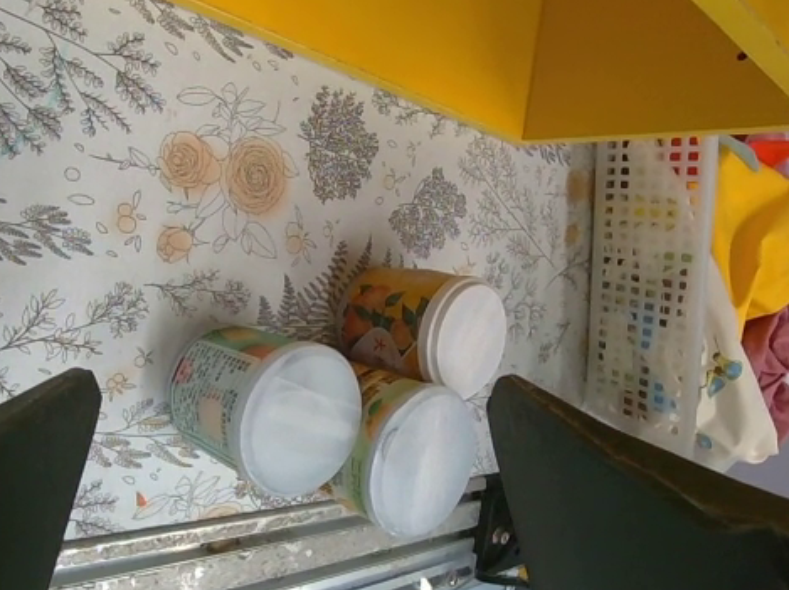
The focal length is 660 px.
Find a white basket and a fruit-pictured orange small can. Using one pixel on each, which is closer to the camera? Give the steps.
White basket: at (655, 195), depth ≈ 49.3 cm
Fruit-pictured orange small can: at (423, 325), depth ≈ 33.2 cm
Compare the depths: 33.2 < 49.3
Answer: fruit-pictured orange small can
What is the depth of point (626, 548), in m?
0.085
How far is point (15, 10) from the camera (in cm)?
25.2
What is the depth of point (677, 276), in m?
0.486
